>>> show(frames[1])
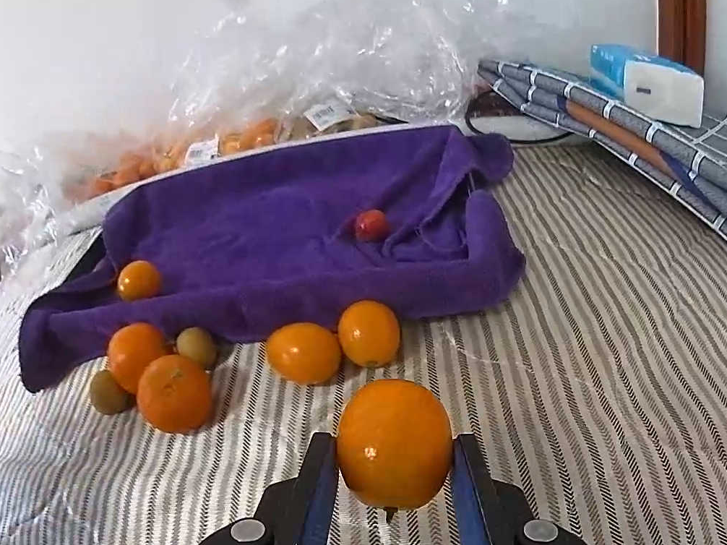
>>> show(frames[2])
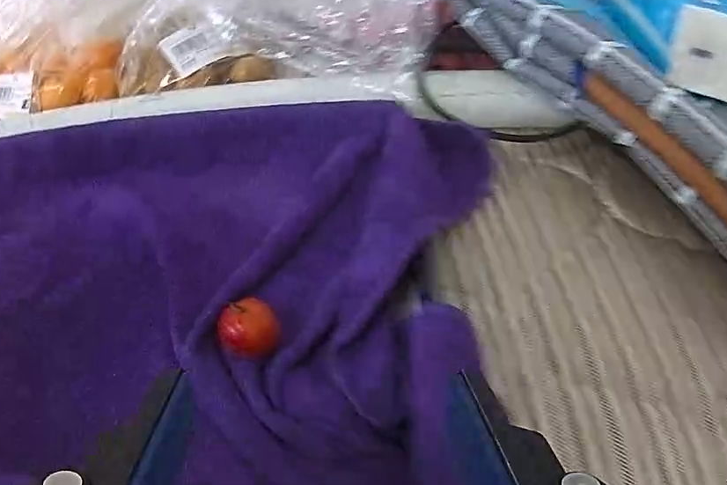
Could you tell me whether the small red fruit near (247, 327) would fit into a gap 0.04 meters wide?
yes

